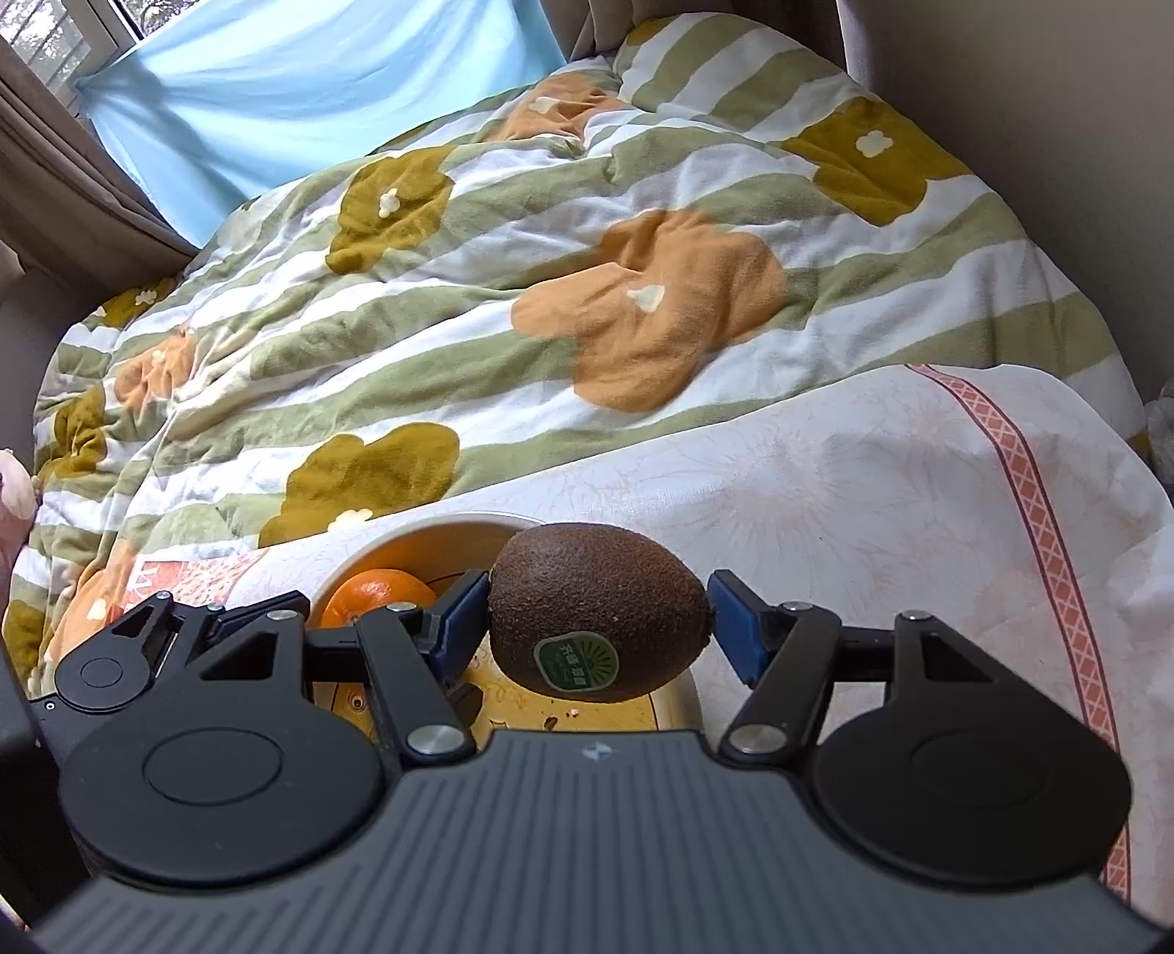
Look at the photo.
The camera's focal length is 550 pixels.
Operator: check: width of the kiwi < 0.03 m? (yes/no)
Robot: No.
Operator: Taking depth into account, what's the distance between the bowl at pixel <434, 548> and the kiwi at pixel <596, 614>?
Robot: 0.136 m.
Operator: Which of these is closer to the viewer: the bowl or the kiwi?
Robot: The kiwi.
